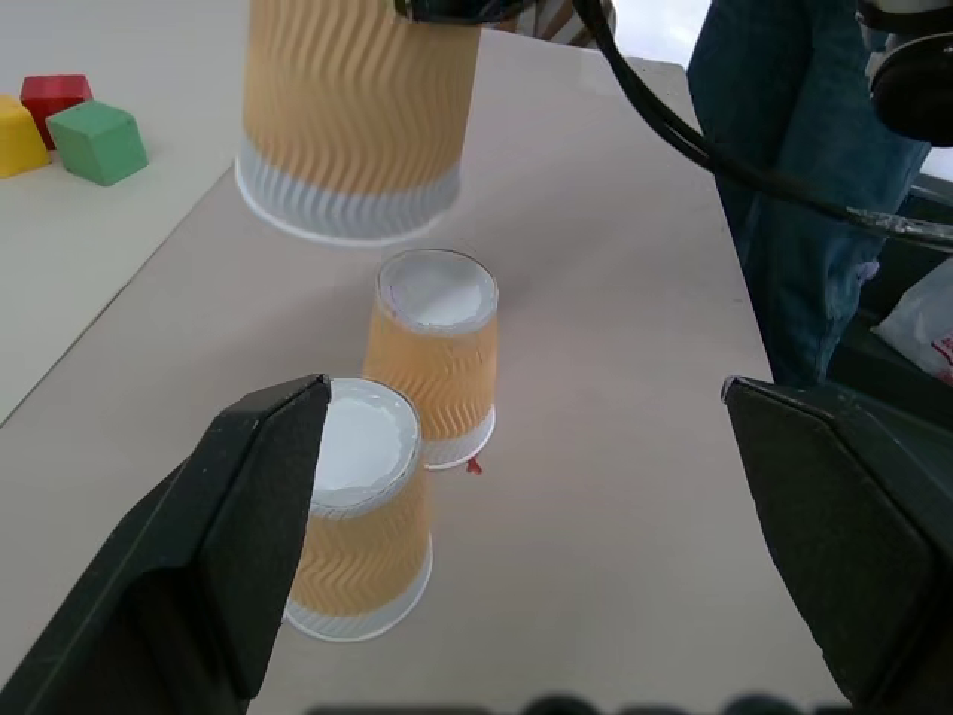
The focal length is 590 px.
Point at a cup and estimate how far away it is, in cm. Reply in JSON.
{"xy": [359, 93], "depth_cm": 15.4}
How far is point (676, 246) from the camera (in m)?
0.445
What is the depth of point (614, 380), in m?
0.340
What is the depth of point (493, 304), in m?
0.250
